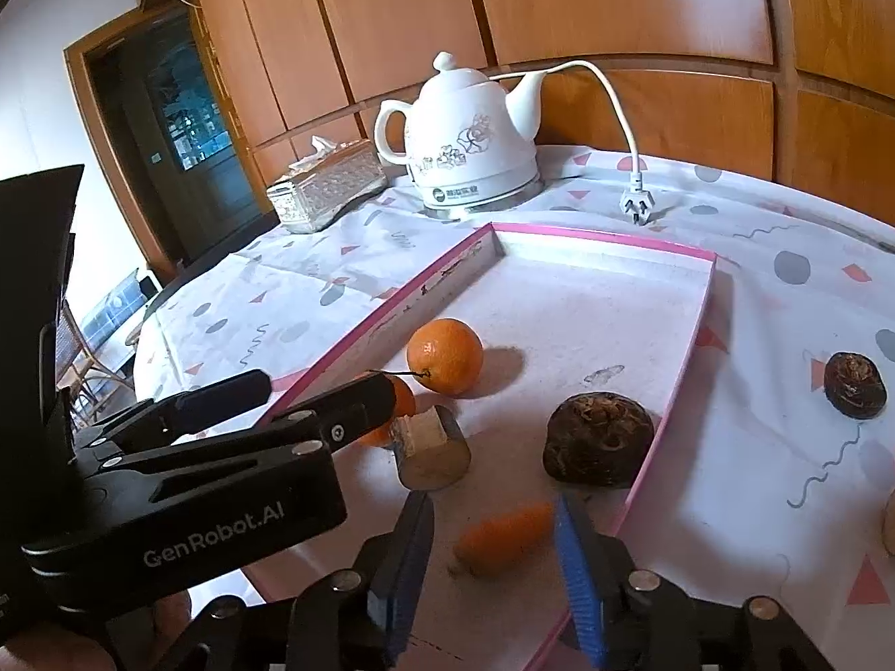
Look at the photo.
Would you say the dark round fruit seen at (601, 436) is narrower than 80 millimetres?
Yes
Picture-wise, does getting the orange carrot seen at (488, 548) to the pink tray seen at (570, 311) require moving it down or up?
Up
Measured from the camera's view, what's the offset of the orange carrot seen at (488, 548) from the dark round fruit seen at (601, 436) in left/right, up/down and forward/back?
Left by 44 millimetres; down by 40 millimetres; back by 14 millimetres
Thinking about the pink tray seen at (570, 311), would the dark round fruit seen at (601, 436) need to go farther away from the camera or closer to the camera to end up in the same spot?
Farther
